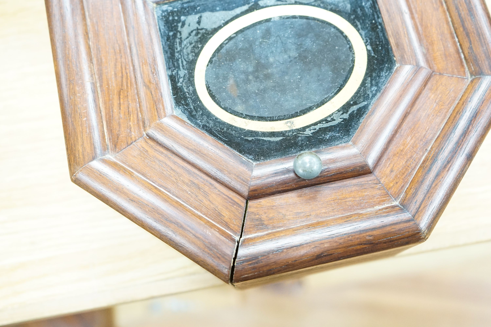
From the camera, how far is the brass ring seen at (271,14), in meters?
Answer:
Roughly 0.313 m from the viewpoint.
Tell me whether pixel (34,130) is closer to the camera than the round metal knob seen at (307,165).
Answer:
No.
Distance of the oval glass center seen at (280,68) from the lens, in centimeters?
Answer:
Looks like 30.4 cm.
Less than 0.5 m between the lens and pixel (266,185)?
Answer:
Yes.
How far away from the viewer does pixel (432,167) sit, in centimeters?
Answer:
28.1 cm.
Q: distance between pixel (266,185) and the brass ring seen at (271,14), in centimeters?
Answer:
About 9.2 cm, straight-line.
